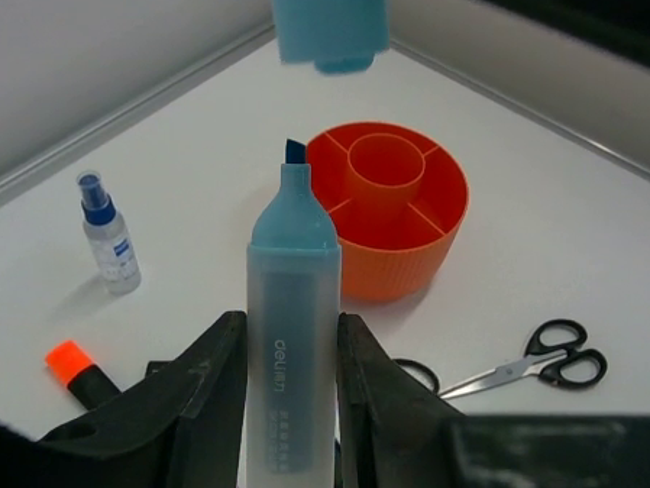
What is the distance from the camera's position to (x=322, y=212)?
0.137 m

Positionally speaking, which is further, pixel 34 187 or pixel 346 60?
pixel 34 187

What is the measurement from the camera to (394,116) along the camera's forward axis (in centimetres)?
67.2

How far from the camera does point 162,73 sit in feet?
2.333

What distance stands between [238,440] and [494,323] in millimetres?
422

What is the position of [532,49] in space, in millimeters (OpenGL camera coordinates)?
(266, 249, -737)

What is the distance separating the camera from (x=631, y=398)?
0.474 m

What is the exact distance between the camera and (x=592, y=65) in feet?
2.306

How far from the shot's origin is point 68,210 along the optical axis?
54.3cm

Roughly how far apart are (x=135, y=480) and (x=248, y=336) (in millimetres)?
87

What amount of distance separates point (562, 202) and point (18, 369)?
0.548m

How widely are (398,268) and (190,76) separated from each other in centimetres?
41.5

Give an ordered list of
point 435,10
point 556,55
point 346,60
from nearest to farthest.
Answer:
point 346,60 → point 556,55 → point 435,10

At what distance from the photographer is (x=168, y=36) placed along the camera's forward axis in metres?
0.692

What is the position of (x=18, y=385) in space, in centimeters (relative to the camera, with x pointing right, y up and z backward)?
(-24.0, -11.1, -43.0)

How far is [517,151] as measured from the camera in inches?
25.83

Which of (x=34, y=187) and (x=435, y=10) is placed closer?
(x=34, y=187)

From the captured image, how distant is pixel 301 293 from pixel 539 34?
704 mm

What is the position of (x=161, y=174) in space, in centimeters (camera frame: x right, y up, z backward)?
(-16.9, 7.1, -58.3)

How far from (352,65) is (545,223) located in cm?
51.9

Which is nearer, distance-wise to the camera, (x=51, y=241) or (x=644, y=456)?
(x=644, y=456)

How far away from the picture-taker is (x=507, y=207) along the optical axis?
59.8cm

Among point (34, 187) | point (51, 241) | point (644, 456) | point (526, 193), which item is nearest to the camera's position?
point (644, 456)
